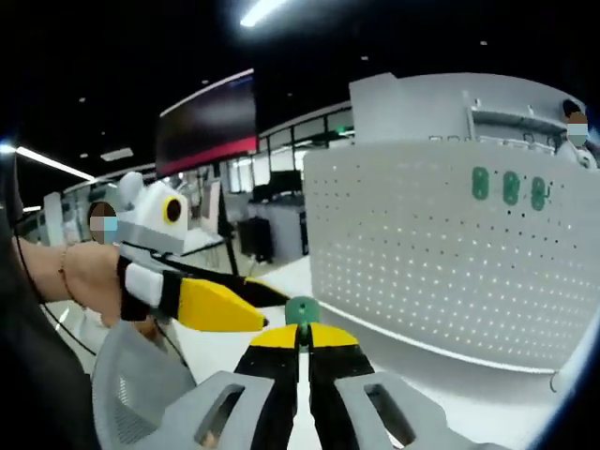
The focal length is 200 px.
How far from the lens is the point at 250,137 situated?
0.599 m

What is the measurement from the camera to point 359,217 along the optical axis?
1.140ft

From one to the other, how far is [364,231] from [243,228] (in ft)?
8.403

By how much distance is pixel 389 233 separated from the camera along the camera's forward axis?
0.312 m

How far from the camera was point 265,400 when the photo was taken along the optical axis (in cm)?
4.4

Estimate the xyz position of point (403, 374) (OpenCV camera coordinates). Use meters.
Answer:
(0.174, 0.249, 0.247)

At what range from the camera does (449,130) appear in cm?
178.7

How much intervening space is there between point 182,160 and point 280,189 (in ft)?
7.643

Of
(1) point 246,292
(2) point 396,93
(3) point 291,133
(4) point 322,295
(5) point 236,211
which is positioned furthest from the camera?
(5) point 236,211

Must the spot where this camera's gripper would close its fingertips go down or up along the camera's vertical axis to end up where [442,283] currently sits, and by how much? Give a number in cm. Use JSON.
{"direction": "down", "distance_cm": 2.8}

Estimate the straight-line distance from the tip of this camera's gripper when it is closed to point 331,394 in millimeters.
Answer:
79

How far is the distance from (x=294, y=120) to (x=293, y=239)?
3.225 metres

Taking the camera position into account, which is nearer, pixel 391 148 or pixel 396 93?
pixel 391 148

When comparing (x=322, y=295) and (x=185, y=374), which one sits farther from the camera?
(x=322, y=295)

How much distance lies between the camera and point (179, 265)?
16.0cm

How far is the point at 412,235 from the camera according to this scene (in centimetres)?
28.0

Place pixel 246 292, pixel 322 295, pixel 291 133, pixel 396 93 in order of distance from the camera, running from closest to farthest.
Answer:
pixel 246 292 → pixel 322 295 → pixel 396 93 → pixel 291 133

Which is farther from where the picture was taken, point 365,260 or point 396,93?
point 396,93

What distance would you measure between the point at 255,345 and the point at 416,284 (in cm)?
30.4

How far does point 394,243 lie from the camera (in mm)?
309

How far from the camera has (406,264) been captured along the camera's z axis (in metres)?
0.300

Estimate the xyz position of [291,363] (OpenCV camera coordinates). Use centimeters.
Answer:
(-0.5, 5.2, 6.6)

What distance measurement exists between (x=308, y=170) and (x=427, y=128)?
2589 millimetres

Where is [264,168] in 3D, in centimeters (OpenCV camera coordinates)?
(-108.9, -177.3, 526.8)

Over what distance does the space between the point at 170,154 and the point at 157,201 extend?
80.1 cm

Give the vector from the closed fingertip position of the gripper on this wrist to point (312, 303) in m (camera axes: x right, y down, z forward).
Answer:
(-0.005, -0.005, 0.006)

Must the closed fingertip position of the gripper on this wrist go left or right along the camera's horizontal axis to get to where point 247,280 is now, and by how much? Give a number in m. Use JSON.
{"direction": "left", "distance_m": 0.070}
